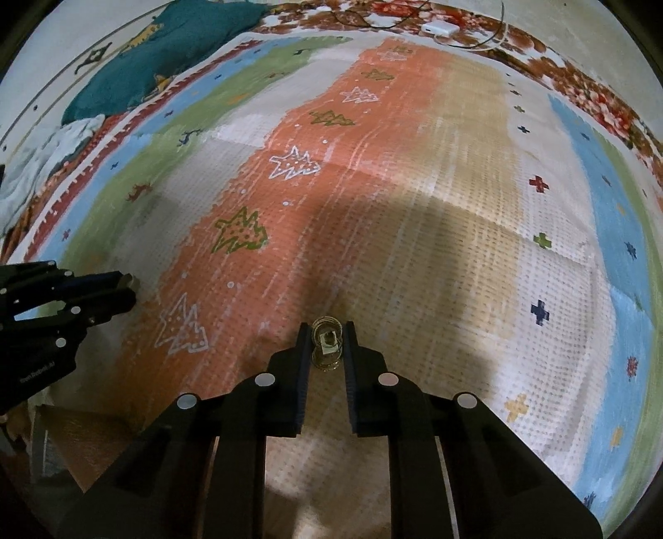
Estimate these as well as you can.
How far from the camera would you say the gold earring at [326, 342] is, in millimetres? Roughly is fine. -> ~118 mm
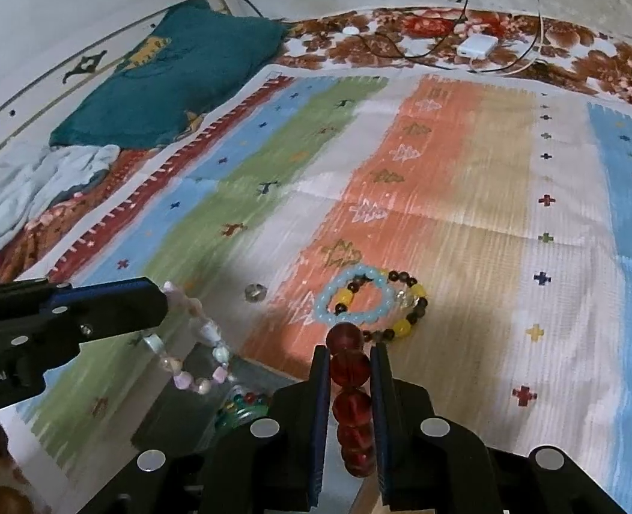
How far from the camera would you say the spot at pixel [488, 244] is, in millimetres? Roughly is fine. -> ~328 mm
